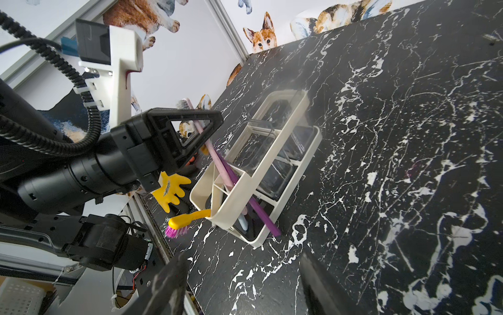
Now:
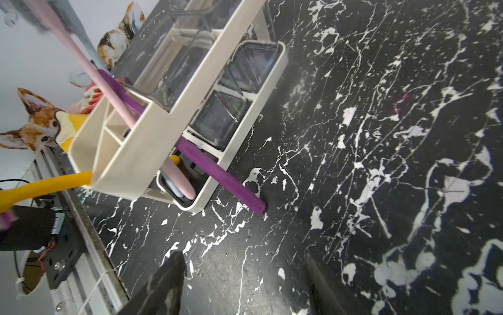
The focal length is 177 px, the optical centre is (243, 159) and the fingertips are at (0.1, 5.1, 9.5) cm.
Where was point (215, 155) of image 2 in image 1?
[271, 204]
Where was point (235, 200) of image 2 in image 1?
[287, 238]
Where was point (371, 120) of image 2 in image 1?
[389, 182]
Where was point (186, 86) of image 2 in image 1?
[261, 161]
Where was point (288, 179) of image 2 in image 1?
[328, 224]
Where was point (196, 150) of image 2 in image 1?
[256, 199]
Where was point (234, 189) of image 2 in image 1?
[286, 230]
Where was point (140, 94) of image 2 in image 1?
[234, 166]
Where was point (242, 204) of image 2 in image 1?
[293, 242]
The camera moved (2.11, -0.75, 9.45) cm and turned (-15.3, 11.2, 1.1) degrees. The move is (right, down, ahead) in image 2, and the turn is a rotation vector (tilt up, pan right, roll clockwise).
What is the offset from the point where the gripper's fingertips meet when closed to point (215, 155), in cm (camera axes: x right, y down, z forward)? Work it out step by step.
Match in image 1: (271, 204)
Lens distortion: small
Without the rotation = (271, 204) rotated by (15.3, -11.2, -1.1) degrees = (236, 155)
Parallax in x = 236 − 215 = 21 px
Pixels from centre = 236 − 243 = -7 px
Depth = (focal length × move right − pixels from centre × move ahead) ÷ parallax = (177 × 2.11 − (-7) × 9.45) ÷ 21 = (373.47 − (-66.15)) ÷ 21 = 439.62 ÷ 21 = 20.9 cm
Right of the camera = (x − centre x) × depth ÷ focal length = (215 − 243) × 20.9 ÷ 177 = -3.3 cm
Down from the camera = (y − centre y) × depth ÷ focal length = (155 − 159) × 20.9 ÷ 177 = -0.5 cm
From the fingertips = (right, down, depth) − fingertips = (-3.3, -0.5, 20.9) − (0.1, 5.1, 9.5) = (-3.4, -5.6, 11.4) cm
Between the fingers? no
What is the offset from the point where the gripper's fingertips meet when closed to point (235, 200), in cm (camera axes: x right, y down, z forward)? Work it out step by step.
Match in image 1: (287, 238)
Lens distortion: small, but non-square pixels can throw off triangulation
Depth by eye ≈ 19.6 cm
Right of the camera ≈ -0.9 cm
Down from the camera ≈ 4.3 cm
From the fingertips = (right, down, depth) − fingertips = (-0.9, 4.3, 19.6) − (0.1, 5.1, 9.5) = (-1.0, -0.8, 10.1) cm
Between the fingers? no
